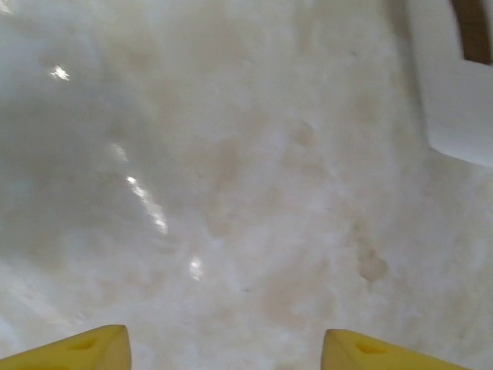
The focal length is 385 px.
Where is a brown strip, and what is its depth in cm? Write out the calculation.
Location: (469, 19)
Edges: (456, 20), (487, 10)
Apparent size = sqrt((487 - 456)**2 + (20 - 10)**2) = 33 px
Actual size ~ 1.6 cm
Distance from the camera = focal length * actual size / apparent size = 385 * 1.6 / 33 = 18.7 cm
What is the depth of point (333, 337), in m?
0.085
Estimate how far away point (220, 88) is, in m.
0.209
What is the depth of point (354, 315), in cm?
33.8
